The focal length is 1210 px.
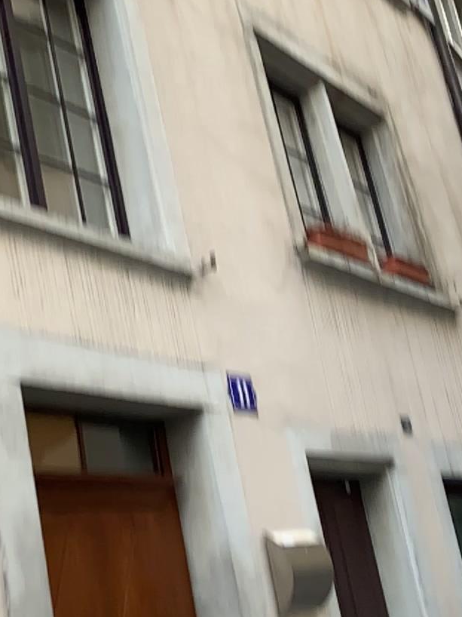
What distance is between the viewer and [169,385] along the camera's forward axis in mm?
4584

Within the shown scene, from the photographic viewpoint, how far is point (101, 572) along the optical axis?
4.23 metres

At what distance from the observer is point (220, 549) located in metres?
4.64

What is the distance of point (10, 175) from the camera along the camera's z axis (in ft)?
14.5
